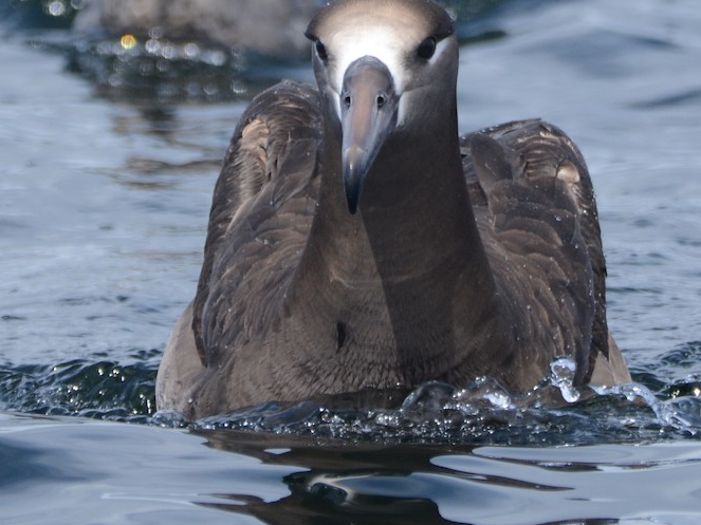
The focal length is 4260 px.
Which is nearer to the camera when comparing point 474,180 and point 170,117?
point 474,180

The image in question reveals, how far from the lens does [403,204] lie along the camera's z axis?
1310cm

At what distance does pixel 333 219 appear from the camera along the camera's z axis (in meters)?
13.2

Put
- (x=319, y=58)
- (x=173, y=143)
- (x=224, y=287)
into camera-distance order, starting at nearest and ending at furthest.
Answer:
(x=319, y=58) → (x=224, y=287) → (x=173, y=143)

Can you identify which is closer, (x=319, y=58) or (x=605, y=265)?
(x=319, y=58)

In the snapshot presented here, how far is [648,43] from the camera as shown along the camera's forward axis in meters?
26.7

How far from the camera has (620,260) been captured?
63.4 feet

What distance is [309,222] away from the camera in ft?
49.9

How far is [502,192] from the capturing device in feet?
51.7

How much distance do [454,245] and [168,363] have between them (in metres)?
2.40

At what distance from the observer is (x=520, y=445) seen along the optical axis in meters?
13.5

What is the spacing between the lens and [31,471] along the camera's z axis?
1312 centimetres

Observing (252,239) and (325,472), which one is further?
(252,239)

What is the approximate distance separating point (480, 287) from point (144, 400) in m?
2.57

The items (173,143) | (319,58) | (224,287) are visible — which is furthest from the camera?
(173,143)

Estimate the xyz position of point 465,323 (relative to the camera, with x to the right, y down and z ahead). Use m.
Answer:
(0.36, 0.19, 13.46)

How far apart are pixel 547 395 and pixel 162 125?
9.98 metres

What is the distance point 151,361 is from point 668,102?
329 inches

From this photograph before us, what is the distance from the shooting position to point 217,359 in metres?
14.4

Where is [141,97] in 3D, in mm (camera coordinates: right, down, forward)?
(-1221, -962, 24805)

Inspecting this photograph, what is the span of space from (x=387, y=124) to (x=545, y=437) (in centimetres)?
207

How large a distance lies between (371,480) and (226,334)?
202cm

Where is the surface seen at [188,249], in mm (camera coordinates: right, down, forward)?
(-743, -58, 19550)
